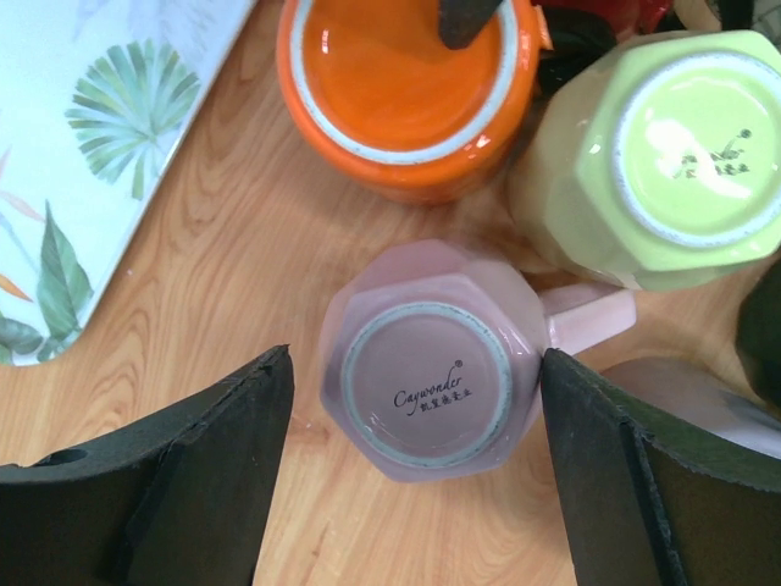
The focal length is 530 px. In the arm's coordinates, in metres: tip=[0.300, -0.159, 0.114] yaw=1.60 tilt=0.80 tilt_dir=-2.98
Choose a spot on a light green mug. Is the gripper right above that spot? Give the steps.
Light green mug: pixel (675, 147)
Where the gripper would land: (415, 359)
Error right in the picture: about 0.067 m
Error up in the picture: about 0.058 m
Picture right, in the arm's axes = (cos(yaw), sin(yaw)) = (cos(1.60), sin(1.60)) = (-0.029, 1.000)
Picture up, in the arm's axes = (-sin(yaw), cos(yaw)) = (-1.000, -0.029)
Move = error right * picture right + error up * picture up = 0.067 * (-0.029, 1.000) + 0.058 * (-1.000, -0.029) = (-0.060, 0.065) m
Target = tip + move = (0.300, -0.159) + (-0.060, 0.065) = (0.240, -0.094) m
Length of the move = sqrt((-0.060)^2 + 0.065^2) = 0.088 m
Lined up (within 0.02 m)? 0.088 >= 0.02, so no
